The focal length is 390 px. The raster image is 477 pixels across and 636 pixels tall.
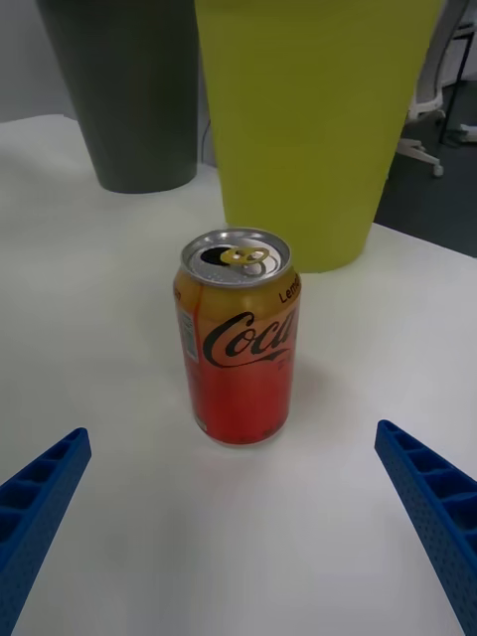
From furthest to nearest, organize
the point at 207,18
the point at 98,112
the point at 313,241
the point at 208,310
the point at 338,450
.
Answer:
the point at 98,112 > the point at 313,241 > the point at 207,18 > the point at 338,450 > the point at 208,310

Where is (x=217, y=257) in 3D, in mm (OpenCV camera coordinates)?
(-9, -32, 196)

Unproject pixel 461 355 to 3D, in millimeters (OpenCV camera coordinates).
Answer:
(185, 28, 315)

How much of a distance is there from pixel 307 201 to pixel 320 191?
0.049 ft

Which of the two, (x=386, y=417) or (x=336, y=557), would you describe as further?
(x=386, y=417)

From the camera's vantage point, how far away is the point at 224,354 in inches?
7.73

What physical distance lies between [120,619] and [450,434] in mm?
225

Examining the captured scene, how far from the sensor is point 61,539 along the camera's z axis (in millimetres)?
210

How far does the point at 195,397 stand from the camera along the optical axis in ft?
0.789

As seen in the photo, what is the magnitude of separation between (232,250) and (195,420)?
0.133 meters

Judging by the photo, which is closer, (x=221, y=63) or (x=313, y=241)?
(x=221, y=63)

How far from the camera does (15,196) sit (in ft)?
1.942

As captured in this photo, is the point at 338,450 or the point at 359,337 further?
the point at 359,337

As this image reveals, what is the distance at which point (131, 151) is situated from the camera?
543mm

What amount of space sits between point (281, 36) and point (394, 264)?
0.244 meters

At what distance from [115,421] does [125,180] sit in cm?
42.5

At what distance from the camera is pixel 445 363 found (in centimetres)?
31.0

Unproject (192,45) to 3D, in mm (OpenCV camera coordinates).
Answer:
(-53, -349, 488)

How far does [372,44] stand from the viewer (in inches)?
10.47

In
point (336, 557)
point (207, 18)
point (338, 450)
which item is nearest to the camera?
point (336, 557)

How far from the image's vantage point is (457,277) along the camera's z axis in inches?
15.46

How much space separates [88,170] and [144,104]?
0.758 ft

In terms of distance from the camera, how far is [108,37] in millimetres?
443
